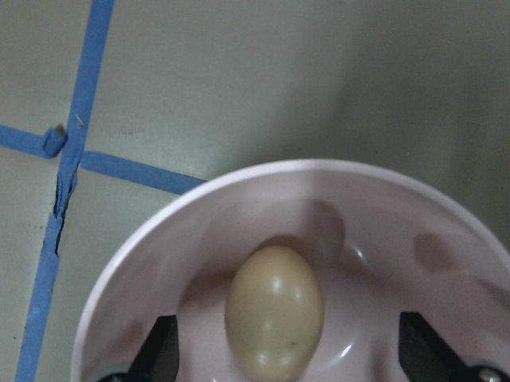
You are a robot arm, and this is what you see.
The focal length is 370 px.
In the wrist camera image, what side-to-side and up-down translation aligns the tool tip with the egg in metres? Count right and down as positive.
[-0.005, -0.014]
